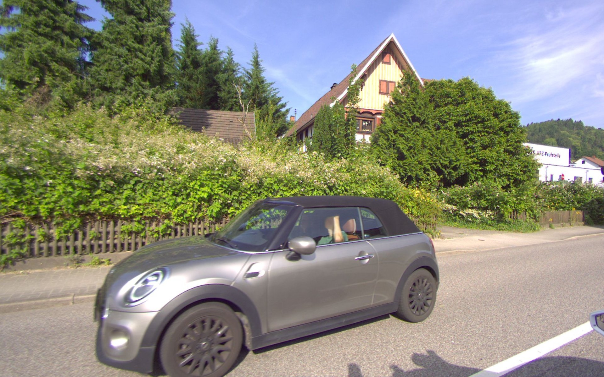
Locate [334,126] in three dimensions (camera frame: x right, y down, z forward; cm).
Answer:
(118, -241, 1209)

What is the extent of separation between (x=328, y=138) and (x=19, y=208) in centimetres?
989

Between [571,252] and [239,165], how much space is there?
879 centimetres

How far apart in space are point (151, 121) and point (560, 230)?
17544mm

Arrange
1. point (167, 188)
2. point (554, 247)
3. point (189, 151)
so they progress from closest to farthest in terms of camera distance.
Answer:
point (167, 188), point (189, 151), point (554, 247)

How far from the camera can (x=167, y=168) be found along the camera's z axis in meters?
6.45

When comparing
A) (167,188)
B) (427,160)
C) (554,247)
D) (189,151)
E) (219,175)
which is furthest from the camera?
(427,160)

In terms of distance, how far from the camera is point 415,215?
389 centimetres

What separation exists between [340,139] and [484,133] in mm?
11609

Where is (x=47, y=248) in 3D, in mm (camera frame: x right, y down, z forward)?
(-4320, 932, 5205)

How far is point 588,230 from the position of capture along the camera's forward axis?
12445mm

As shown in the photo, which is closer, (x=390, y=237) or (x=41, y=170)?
(x=390, y=237)

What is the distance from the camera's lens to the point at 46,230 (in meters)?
5.12

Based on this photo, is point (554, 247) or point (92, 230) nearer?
point (92, 230)

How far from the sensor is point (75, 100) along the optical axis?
10423 millimetres

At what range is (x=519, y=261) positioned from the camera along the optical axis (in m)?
6.82

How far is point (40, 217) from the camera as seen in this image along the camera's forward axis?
16.6ft

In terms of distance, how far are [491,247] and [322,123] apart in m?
7.37

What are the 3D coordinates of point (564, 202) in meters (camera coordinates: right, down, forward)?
(14.34, 0.63, 17.05)

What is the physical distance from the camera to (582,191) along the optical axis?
54.6ft

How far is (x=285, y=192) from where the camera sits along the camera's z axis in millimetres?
7333

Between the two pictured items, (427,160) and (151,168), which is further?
(427,160)

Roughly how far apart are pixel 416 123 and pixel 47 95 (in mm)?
17372
